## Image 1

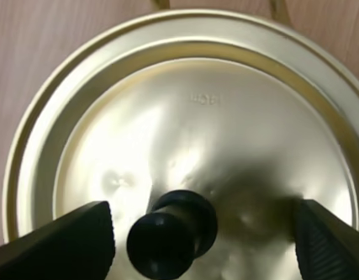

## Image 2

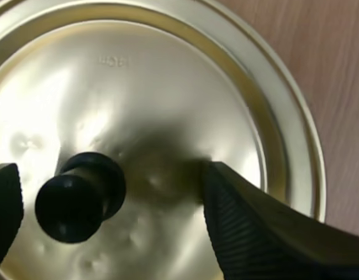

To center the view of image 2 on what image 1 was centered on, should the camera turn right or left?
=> left
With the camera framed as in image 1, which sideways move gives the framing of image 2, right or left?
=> right
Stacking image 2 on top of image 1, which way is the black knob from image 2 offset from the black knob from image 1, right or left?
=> left
